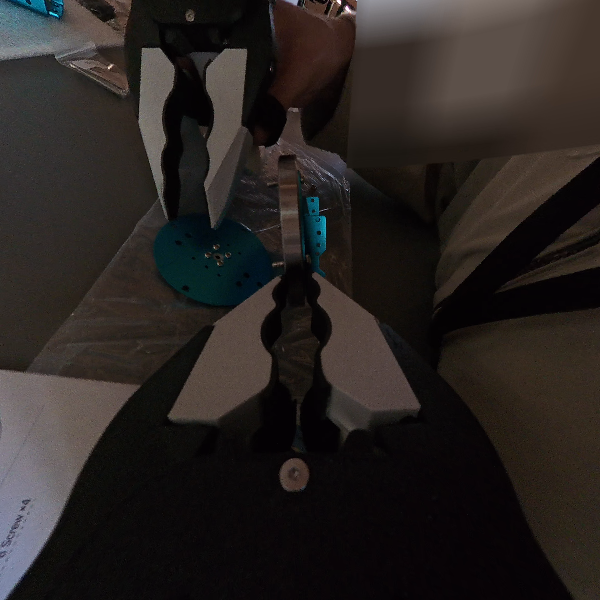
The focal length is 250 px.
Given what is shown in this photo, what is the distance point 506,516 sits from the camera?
0.156 feet

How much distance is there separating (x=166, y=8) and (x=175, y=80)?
0.114ft

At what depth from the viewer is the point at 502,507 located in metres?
0.049

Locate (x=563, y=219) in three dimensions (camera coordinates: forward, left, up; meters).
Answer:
(0.183, -0.192, 0.058)

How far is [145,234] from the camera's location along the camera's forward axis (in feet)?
0.556

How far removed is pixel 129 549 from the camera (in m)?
0.041

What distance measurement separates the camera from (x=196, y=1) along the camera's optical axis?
0.142m

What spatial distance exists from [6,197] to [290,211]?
162 millimetres

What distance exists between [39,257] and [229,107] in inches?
5.34

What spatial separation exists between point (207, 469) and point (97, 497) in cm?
2.2

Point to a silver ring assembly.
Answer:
(289, 211)

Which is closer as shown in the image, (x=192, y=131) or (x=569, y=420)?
(x=569, y=420)

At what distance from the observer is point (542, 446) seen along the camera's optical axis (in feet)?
0.510

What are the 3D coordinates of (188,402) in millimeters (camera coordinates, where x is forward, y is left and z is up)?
(67, 30, -27)

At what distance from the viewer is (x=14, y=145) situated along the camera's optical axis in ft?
0.516

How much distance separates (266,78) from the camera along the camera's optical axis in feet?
0.487

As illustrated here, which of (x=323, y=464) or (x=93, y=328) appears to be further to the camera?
(x=93, y=328)

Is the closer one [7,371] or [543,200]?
[7,371]
